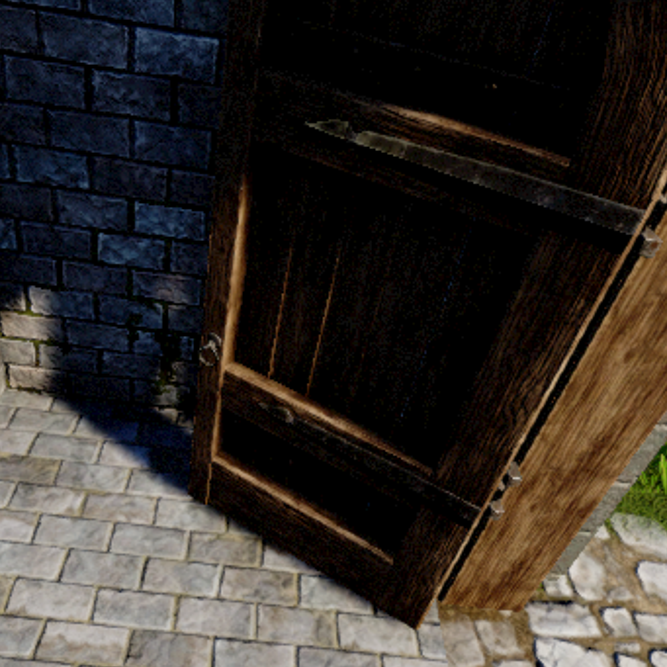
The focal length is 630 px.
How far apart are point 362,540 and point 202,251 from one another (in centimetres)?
162

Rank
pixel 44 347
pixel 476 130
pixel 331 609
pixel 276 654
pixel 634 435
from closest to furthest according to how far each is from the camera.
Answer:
1. pixel 476 130
2. pixel 634 435
3. pixel 276 654
4. pixel 331 609
5. pixel 44 347

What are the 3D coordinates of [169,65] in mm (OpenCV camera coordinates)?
(-712, -1120, 2694)

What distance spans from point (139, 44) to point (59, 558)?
2327 mm

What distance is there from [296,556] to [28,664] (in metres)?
1.29

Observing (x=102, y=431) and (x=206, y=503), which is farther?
(x=102, y=431)

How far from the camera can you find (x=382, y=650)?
109 inches

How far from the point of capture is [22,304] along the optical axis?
3.28 meters

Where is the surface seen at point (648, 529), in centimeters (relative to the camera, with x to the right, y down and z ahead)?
(182, 117, 383)

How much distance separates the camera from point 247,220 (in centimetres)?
237

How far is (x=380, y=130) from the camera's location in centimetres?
197

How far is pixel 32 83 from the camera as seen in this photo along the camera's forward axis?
268 centimetres

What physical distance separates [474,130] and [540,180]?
234mm

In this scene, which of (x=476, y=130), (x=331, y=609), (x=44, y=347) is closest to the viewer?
(x=476, y=130)

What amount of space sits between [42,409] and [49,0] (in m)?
2.14

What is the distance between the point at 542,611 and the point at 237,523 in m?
1.61

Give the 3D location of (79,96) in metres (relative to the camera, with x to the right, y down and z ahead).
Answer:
(-1.13, -1.03, 2.73)

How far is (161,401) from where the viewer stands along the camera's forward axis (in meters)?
3.72

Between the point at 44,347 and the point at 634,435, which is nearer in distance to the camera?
the point at 634,435

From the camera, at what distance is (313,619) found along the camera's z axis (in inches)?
111

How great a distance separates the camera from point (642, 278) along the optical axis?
2093 millimetres

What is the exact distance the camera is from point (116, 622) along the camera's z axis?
2.59 m

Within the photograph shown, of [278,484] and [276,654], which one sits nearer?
[276,654]
